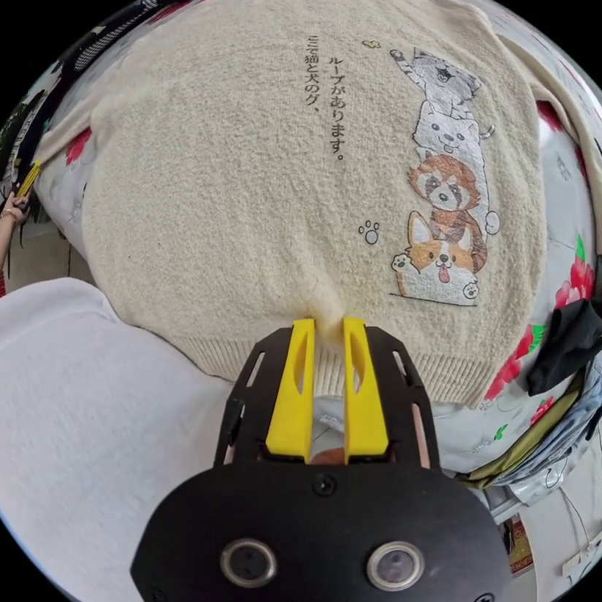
What is the depth value of the point at [476, 222]? Use inches. Leave out the unit.
5.6
How far does the point at [445, 263] lie from the point of view of this shot? Use inches. Leave out the unit.
6.1
What's the distance to the point at [307, 288] from the camera position? Use inches. Leave out the unit.
6.9
I'd like the distance from the camera to the point at [387, 184]. Use inches. Leave out the unit.
5.8
what depth is the point at [387, 197] at
Use inches. Leave out the unit.
5.9
